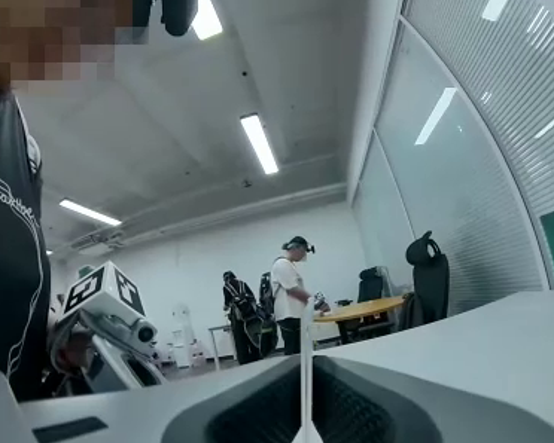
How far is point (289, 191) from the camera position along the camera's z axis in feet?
14.361

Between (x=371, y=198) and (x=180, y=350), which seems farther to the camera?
(x=180, y=350)

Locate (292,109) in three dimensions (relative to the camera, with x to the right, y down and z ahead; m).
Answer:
(0.207, -1.772, 3.404)

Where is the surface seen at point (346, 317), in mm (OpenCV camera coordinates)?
(556, 788, 1674)

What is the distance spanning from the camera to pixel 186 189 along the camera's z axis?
508.8 centimetres

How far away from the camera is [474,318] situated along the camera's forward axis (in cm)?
54.4

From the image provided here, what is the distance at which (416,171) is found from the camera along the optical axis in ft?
4.879

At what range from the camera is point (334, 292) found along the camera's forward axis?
3.894 m

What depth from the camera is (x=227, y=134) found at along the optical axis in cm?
380.9

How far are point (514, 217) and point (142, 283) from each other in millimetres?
6153

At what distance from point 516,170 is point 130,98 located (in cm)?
396.7

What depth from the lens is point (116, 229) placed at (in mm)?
4837

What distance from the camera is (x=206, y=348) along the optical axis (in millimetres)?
4142

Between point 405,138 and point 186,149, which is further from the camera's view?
point 186,149

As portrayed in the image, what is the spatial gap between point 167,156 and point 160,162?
0.739 feet

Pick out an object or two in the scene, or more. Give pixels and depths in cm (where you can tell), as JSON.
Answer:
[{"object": "card", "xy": [306, 385]}, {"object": "person", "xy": [286, 286], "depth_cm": 220.3}]

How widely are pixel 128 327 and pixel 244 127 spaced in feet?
8.734

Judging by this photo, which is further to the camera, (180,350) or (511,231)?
(180,350)
